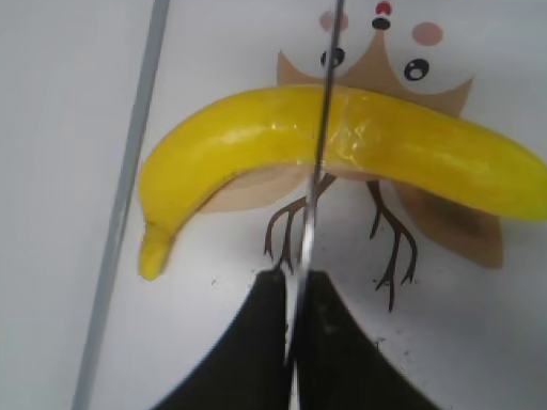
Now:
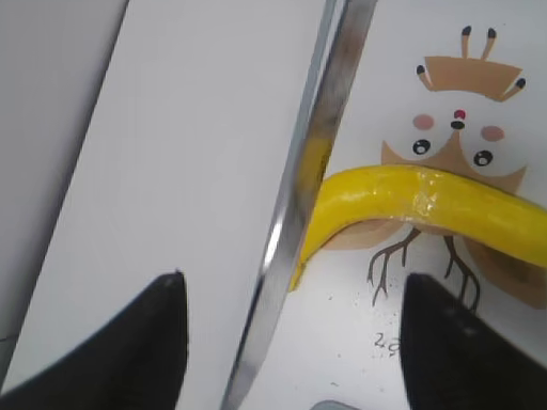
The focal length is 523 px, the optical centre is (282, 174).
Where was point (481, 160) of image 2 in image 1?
[413, 73]
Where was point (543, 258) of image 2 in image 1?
[507, 207]
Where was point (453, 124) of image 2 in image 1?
[375, 23]
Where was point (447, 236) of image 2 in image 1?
[371, 182]
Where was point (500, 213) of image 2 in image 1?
[451, 147]
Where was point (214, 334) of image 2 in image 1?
[50, 345]
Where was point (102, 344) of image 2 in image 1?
on the gripper
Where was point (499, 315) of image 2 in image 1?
[442, 282]
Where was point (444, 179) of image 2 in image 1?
[373, 103]
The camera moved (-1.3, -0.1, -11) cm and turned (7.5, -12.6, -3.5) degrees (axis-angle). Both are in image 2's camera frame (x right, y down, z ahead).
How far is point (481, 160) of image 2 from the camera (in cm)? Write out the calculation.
In image 1: (413, 73)
Lens distortion: small
Corrected for the turn = (413, 73) rotated by (-7.5, 12.6, 3.5) degrees = (546, 150)
Disparity in x = 546 - 481 = 65 px
Pixels from centre = 546 - 282 = 264 px
Depth = (focal length * move right - pixels from centre * move ahead) / disparity = (523 * (-1.3) - 264 * (-11)) / 65 = (-679.9 - (-2904)) / 65 = 2224.1 / 65 = 34.2 cm
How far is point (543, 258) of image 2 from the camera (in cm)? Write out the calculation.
In image 1: (507, 207)
Lens distortion: small
Corrected for the turn = (507, 207) rotated by (-7.5, 12.6, 3.5) degrees = (662, 306)
Disparity in x = 662 - 543 = 119 px
Pixels from centre = 662 - 282 = 380 px
Depth = (focal length * move right - pixels from centre * move ahead) / disparity = (523 * (-1.3) - 380 * (-11)) / 119 = (-679.9 - (-4180)) / 119 = 3500.1 / 119 = 29.4 cm
